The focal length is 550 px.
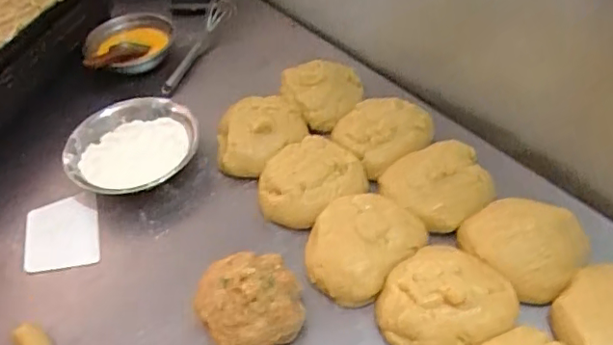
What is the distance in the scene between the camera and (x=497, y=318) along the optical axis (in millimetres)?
588

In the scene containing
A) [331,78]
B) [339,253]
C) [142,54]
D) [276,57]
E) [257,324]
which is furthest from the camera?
[276,57]

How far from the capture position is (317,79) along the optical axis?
0.85 m

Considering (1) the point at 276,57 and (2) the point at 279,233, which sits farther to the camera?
(1) the point at 276,57

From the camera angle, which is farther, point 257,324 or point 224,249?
point 224,249

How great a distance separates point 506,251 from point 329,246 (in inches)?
8.05

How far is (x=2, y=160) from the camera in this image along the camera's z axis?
2.592ft

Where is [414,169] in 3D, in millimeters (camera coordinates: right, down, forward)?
(144, -4, 726)

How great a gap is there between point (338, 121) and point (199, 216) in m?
0.25

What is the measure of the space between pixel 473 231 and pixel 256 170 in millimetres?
308

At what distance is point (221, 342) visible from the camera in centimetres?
59.4

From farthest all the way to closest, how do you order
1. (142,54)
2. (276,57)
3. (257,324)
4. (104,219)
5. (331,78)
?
(276,57)
(142,54)
(331,78)
(104,219)
(257,324)

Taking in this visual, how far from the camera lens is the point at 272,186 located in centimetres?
73.5

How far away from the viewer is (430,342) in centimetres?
58.4

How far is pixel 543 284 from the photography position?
622 mm

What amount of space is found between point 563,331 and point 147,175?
54.9cm

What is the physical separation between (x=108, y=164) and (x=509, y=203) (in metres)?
0.56

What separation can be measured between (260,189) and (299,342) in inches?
8.69

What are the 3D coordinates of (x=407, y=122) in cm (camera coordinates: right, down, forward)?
(14.4, -7.1, 78.4)

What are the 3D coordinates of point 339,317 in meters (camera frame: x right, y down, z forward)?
(0.039, 0.169, 0.637)

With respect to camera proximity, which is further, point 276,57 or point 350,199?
point 276,57

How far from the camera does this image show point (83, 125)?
0.82 metres

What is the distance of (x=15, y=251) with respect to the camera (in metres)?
0.74
